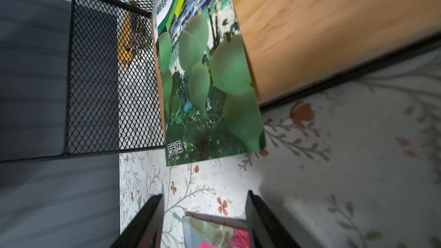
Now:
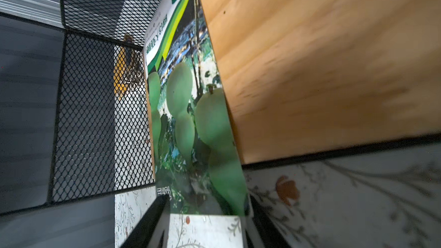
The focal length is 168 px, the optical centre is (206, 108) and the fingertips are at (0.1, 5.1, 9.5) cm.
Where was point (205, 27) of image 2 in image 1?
out of view
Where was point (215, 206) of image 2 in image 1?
[229, 147]
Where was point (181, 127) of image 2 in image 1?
[195, 79]
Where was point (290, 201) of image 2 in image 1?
[304, 123]
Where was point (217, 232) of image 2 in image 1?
[227, 172]
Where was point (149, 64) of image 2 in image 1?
[160, 25]
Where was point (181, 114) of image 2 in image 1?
[195, 67]
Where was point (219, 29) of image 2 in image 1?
out of view
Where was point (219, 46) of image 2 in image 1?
out of view
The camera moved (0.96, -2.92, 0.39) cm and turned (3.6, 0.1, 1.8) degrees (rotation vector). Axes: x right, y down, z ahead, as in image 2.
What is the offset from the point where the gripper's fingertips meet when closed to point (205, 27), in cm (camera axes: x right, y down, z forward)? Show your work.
Same point in image 1: out of view, so can't triangulate
Estimated depth ≈ 11.0 cm
Right of the camera ≈ 0.0 cm
Down from the camera ≈ -4.9 cm
From the fingertips = (right, down, depth) − fingertips = (0.0, -4.9, 11.0) − (0.1, 5.1, 9.5) = (-0.1, -10.0, 1.5) cm
Would the fingertips close on that exact spot? no
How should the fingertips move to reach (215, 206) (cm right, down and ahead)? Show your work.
Same point in image 1: (229, 147)
Lens distortion: small, but non-square pixels can throw off triangulation
Estimated depth ≈ 9.8 cm
Right of the camera ≈ 0.6 cm
Down from the camera ≈ 5.3 cm
From the fingertips = (right, down, depth) − fingertips = (0.6, 5.3, 9.8) − (0.1, 5.1, 9.5) = (0.5, 0.2, 0.3) cm
Would the fingertips close on that exact spot? yes
